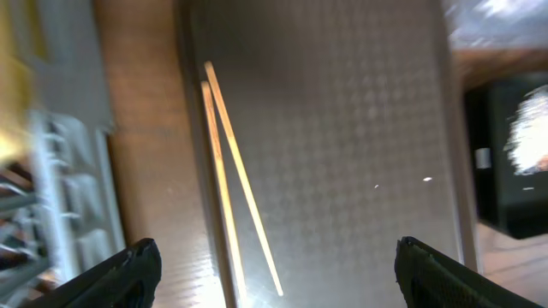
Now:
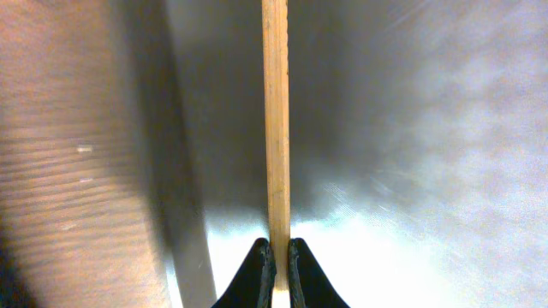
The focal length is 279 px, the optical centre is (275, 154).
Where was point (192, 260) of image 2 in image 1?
[215, 238]
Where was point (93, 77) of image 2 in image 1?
[176, 165]
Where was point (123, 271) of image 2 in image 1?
[184, 248]
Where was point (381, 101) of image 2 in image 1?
[285, 167]
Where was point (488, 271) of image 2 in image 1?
[337, 231]
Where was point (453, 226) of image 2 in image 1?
[319, 213]
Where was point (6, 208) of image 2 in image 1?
[133, 222]
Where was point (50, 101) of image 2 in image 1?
[158, 175]
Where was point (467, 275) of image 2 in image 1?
[329, 234]
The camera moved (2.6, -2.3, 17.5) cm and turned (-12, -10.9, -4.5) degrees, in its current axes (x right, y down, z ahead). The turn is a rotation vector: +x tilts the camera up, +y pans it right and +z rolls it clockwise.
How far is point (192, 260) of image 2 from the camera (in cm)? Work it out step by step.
Match in image 1: (215, 238)
Lens distortion: small
With the camera's turn undone = (215, 238) rotated by (12, 10.9, 4.5) degrees = (267, 173)
Shift in y = 173 - 260 = -87 px
Pixels from centre = 173 - 154 = 19 px
Depth = (focal length × move down - pixels from centre × move ahead) / shift = (279 × (-2.3) - 19 × 17.5) / (-87) = (-641.7 - 332.5) / (-87) = -974.2 / (-87) = 11.2 cm
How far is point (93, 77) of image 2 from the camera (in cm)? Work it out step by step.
Match in image 1: (176, 165)
Lens distortion: small
With the camera's turn undone = (176, 165) rotated by (12, 10.9, 4.5) degrees = (233, 101)
Shift in x = 233 - 93 = 140 px
Pixels from centre = 233 - 275 = -42 px
Depth = (focal length × move right - pixels from centre × move ahead) / shift = (279 × 2.6 - (-42) × 17.5) / 140 = (725.4 - (-735)) / 140 = 1460.4 / 140 = 10.4 cm
